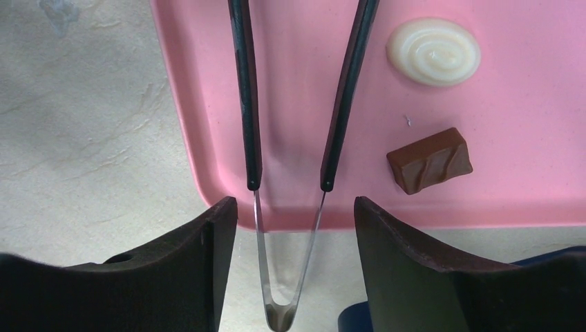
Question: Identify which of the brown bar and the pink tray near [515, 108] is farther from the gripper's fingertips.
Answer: the pink tray

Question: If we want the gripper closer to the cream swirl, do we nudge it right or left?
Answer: right

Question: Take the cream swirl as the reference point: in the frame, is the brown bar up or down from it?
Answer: down

